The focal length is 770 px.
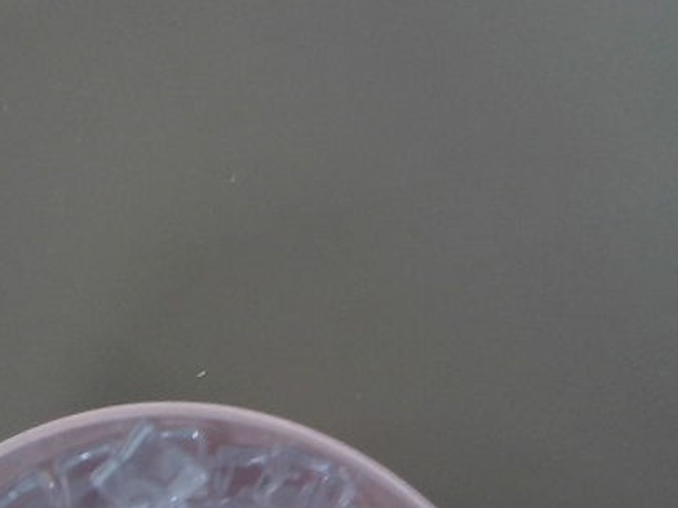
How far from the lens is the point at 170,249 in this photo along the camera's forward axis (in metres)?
0.299

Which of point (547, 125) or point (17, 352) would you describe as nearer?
point (17, 352)

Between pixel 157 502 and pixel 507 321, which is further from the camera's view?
pixel 507 321

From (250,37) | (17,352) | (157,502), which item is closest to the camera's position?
(157,502)

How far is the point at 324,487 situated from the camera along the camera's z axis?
25.4 cm

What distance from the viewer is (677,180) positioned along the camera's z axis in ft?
1.046

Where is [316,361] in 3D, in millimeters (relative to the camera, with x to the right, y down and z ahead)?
(-9, 41, 300)

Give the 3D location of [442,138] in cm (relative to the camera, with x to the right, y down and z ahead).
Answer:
(4.2, -4.7, 31.3)

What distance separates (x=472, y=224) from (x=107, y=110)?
0.502 ft

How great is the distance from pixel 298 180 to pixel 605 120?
0.127 metres

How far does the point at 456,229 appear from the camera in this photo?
1.015 ft

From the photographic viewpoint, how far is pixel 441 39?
1.041 ft

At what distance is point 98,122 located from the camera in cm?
30.2

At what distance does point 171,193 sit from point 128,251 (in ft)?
0.093

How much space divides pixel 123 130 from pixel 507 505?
20.7cm

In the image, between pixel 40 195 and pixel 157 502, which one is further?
pixel 40 195

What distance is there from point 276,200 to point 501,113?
0.098 m

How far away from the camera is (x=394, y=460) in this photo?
29.9cm

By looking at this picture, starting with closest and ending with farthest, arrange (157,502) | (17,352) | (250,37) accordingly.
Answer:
(157,502)
(17,352)
(250,37)

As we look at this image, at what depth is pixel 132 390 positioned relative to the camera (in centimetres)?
29.3

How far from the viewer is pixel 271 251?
0.993ft

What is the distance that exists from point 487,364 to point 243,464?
0.351 feet

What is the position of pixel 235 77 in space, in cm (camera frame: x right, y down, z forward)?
(-4.2, -7.2, 30.9)
